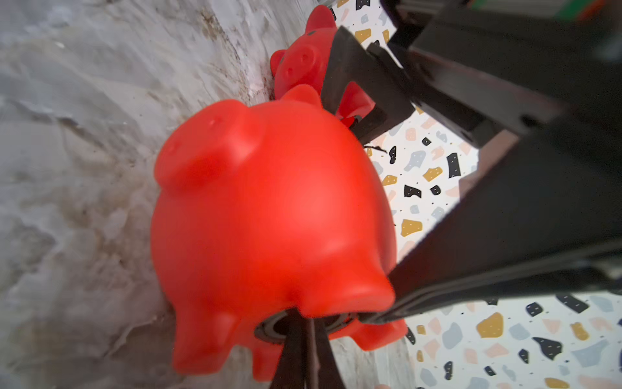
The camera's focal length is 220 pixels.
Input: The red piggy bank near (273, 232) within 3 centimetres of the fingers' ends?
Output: No
